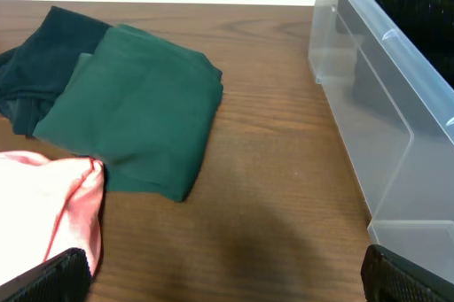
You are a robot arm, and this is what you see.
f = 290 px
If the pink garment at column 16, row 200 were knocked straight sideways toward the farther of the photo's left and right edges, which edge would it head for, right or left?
Right

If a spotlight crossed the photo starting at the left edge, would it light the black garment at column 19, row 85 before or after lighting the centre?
Before

